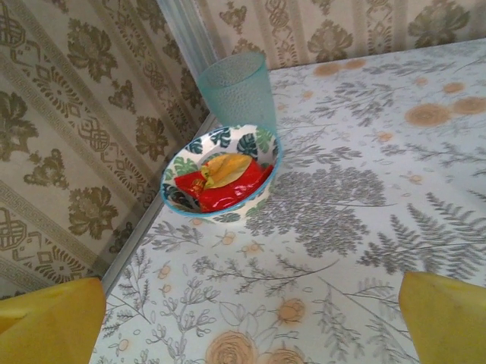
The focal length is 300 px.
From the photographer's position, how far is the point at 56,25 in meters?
0.32

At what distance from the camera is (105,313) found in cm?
9.6

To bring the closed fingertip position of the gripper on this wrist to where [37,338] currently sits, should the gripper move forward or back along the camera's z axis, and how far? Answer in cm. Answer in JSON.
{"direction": "back", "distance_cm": 2.7}

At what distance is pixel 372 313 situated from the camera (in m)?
0.20

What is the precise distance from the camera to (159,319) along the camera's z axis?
0.825 ft

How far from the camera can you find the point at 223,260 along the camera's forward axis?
0.894 feet

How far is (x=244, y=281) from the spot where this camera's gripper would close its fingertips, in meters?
0.17

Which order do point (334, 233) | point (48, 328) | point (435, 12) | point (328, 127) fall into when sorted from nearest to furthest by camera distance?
point (48, 328), point (334, 233), point (328, 127), point (435, 12)

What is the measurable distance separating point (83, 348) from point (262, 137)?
0.804 ft

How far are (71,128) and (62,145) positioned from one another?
0.02m

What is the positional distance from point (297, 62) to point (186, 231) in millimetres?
346

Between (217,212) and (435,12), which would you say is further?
(435,12)

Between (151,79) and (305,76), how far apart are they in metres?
0.23

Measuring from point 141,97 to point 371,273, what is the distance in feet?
1.23

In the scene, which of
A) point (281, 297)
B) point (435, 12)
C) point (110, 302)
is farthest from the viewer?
point (435, 12)

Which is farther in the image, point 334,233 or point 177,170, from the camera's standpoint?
point 177,170

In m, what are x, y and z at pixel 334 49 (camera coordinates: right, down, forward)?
(0.138, -0.208, 0.459)

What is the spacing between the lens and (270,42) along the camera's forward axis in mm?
485

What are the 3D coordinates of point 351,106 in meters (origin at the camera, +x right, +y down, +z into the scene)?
(0.133, -0.095, 0.367)

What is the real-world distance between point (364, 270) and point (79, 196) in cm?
31.6

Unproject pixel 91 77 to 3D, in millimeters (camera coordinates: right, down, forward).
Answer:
(-187, -128, 357)

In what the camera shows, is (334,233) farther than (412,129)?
No

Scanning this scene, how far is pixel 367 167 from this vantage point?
11.53 inches

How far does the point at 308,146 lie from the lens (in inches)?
13.49

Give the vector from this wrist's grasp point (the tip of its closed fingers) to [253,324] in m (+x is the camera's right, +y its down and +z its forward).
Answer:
(0.004, 0.074, 0.130)

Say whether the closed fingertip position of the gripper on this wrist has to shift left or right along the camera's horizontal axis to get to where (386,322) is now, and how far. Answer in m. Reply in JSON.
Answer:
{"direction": "right", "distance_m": 0.092}

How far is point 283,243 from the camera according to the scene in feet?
0.87
